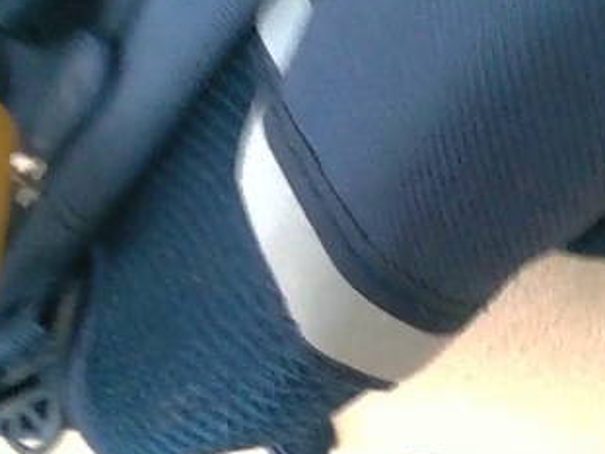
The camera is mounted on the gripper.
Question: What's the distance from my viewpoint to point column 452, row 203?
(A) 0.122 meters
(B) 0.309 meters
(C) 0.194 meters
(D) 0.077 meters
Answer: D

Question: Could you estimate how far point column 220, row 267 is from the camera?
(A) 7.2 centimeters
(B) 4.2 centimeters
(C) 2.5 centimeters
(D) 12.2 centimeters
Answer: D

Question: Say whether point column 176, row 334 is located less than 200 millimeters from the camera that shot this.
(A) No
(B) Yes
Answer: B

